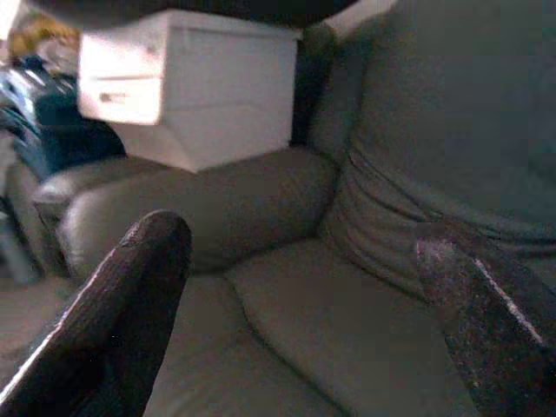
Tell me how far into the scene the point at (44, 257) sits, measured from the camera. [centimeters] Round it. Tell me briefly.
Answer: That's 92 centimeters.
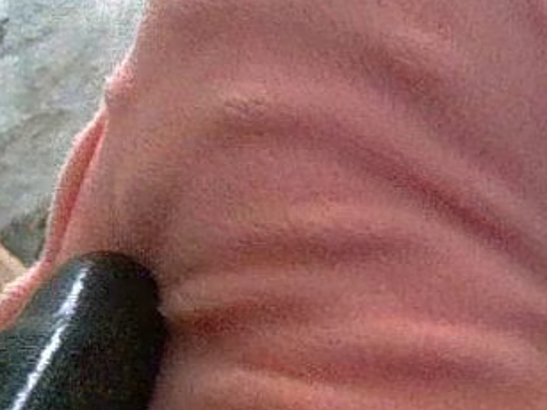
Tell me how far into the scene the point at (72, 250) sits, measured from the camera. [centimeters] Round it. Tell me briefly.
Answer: That's 10 centimeters.
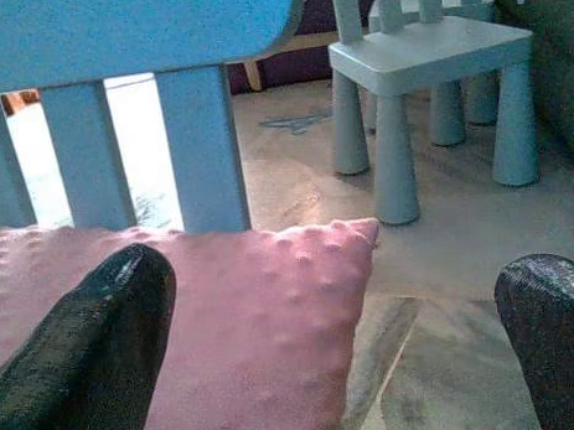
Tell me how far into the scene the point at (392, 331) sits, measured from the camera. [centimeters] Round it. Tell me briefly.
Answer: That's 74 centimeters.
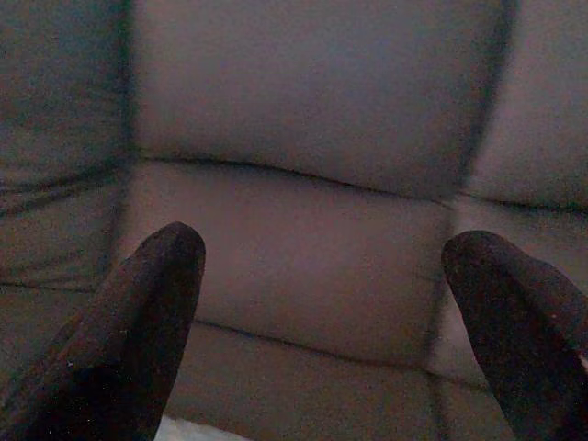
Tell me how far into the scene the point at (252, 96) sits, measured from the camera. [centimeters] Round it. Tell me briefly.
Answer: That's 51 centimeters.
